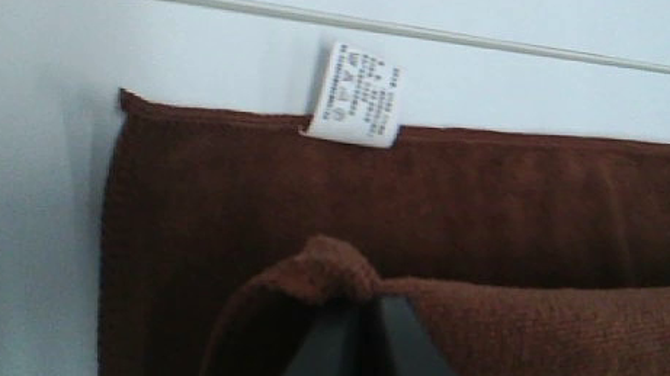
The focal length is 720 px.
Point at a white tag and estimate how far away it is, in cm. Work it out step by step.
Pixel: (355, 95)
Edges: (318, 87), (397, 107)
Size in pixels = sqrt((397 - 318)^2 + (107 - 87)^2) = 81 px
True size ≈ 2.5 cm
Depth = focal length * true size / size in pixels = 720 * 2.5 / 81 = 22.2 cm
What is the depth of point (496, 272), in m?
0.231
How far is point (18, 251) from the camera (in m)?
0.165
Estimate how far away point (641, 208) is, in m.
0.275
